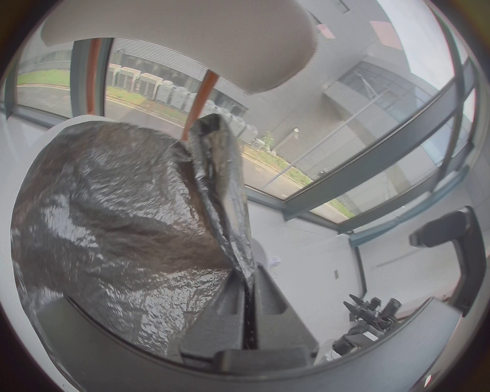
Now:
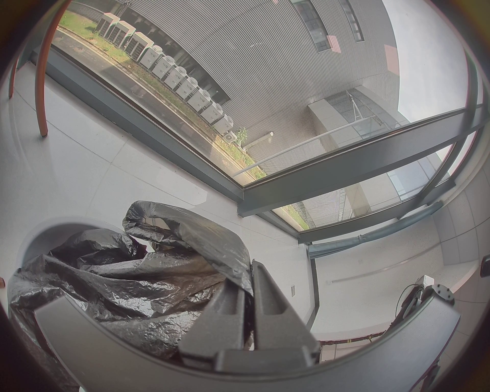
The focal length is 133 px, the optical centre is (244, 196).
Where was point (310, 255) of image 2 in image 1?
[353, 243]
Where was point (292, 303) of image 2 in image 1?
[335, 289]
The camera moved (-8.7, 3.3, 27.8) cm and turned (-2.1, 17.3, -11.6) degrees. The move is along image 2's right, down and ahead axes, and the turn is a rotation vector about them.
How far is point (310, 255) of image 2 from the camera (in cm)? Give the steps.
Same point in image 1: (353, 243)
Lens distortion: too large to triangulate
Depth by eye ≈ 223.2 cm
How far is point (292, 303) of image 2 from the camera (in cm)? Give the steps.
Same point in image 1: (335, 289)
Lens distortion: too large to triangulate
Depth by eye ≈ 115.5 cm
